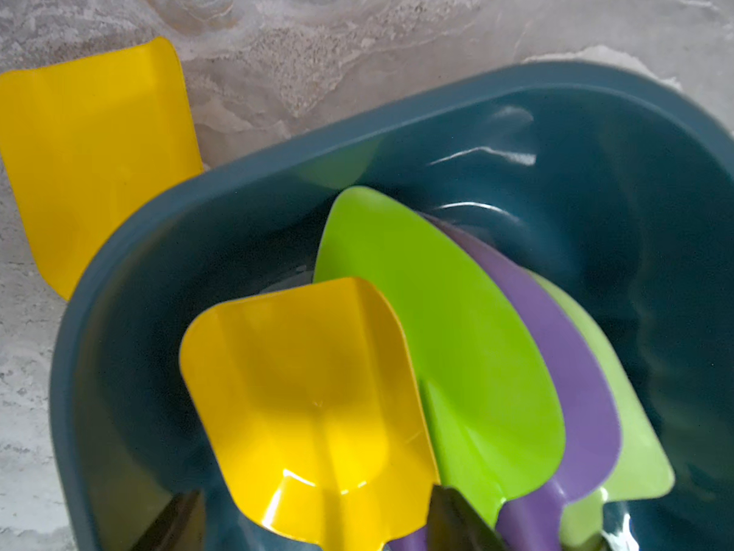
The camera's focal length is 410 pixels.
Query: Would someone who claims the yellow shovel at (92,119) lies right of the image centre be mistaken?
Result: yes
Query: If the camera were pointing due north, would the yellow shovel be east or west of the purple blade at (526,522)?
Result: west
Query: If you push the purple blade sideways from its right side, as seen from the camera, does it move toward the gripper or away from the gripper?
Result: toward the gripper
